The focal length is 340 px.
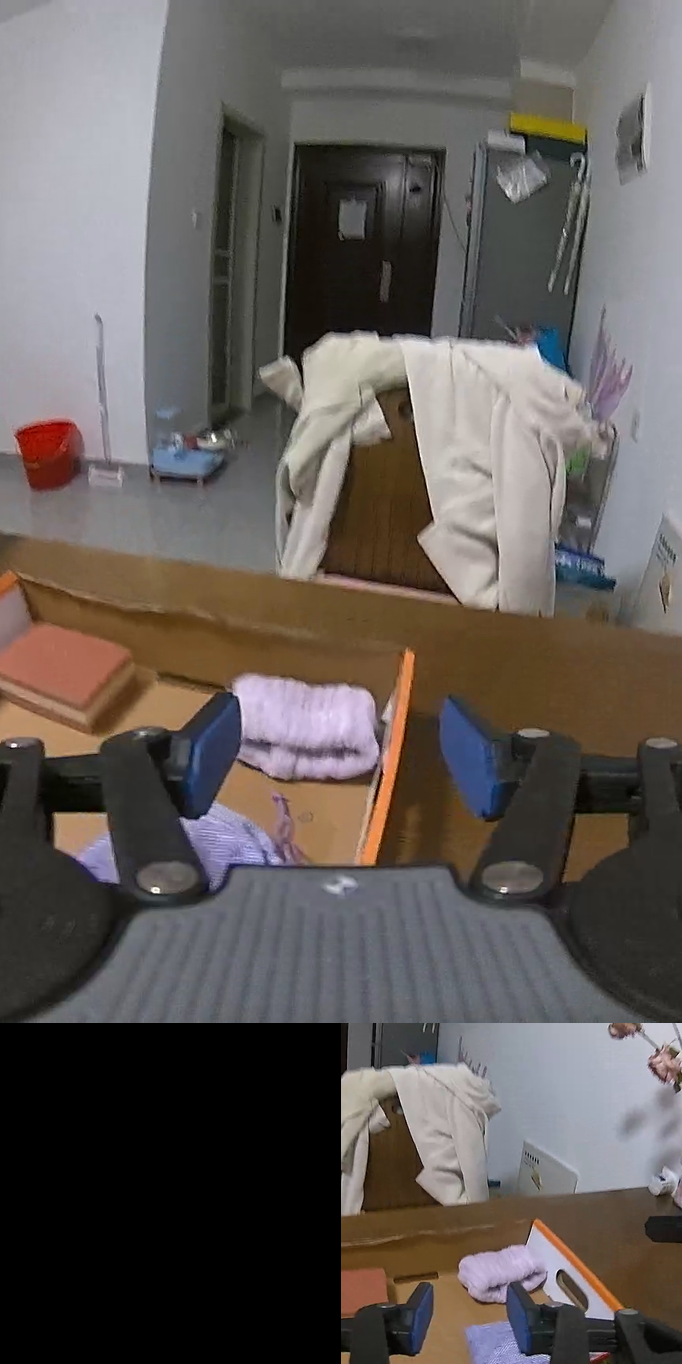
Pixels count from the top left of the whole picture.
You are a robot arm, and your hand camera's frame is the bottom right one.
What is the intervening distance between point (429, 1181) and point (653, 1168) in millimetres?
696

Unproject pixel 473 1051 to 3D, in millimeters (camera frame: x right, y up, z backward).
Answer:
(-229, 928, -2091)

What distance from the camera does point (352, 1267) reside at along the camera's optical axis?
365 millimetres

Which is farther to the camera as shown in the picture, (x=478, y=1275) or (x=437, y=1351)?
(x=478, y=1275)

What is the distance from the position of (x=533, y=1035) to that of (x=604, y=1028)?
480 millimetres

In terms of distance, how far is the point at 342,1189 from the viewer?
967 mm

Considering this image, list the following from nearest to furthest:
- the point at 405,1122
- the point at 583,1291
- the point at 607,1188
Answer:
the point at 583,1291, the point at 405,1122, the point at 607,1188

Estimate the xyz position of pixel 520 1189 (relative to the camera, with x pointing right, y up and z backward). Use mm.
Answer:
(45, 20, -1681)

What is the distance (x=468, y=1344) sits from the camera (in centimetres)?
31.9

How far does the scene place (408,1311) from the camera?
10.2cm

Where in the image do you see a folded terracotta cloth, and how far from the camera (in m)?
(345, 1292), 0.326 m

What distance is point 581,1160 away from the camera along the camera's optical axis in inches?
50.17

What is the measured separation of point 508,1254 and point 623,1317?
33.6 centimetres

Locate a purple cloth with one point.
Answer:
(495, 1354)

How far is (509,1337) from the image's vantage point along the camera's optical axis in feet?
1.021

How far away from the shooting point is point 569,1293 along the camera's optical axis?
39.0 centimetres

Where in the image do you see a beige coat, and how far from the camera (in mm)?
[422,1139], 1019 mm

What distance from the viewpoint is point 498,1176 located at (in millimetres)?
1915

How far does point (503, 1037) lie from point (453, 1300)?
164.4 centimetres

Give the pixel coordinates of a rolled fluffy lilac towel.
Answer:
[500, 1272]
